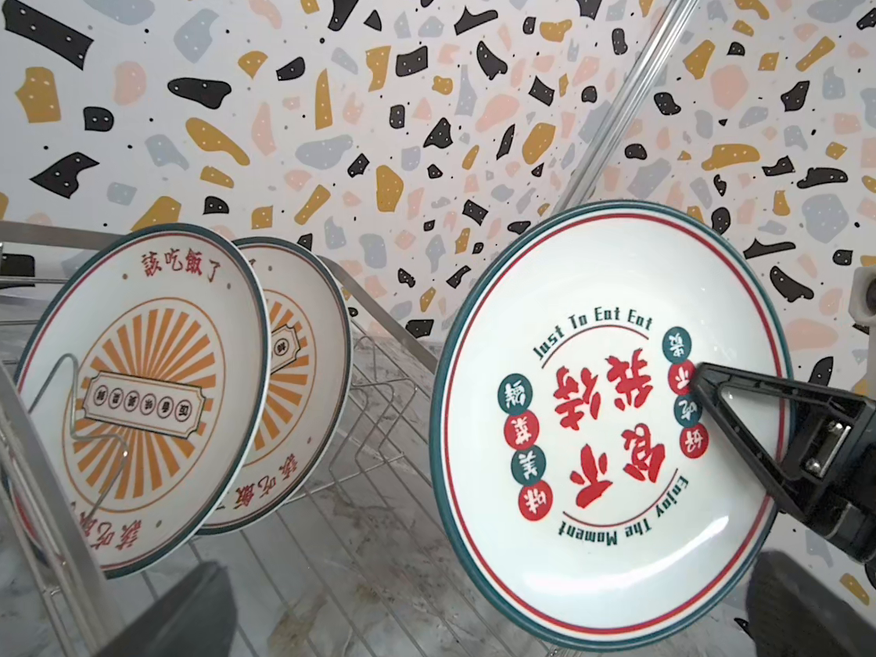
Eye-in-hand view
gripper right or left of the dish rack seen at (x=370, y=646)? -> right
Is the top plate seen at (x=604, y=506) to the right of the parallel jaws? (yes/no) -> Yes.
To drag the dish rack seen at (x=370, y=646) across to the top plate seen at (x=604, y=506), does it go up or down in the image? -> up
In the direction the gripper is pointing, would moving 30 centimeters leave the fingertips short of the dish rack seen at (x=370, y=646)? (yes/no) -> No.
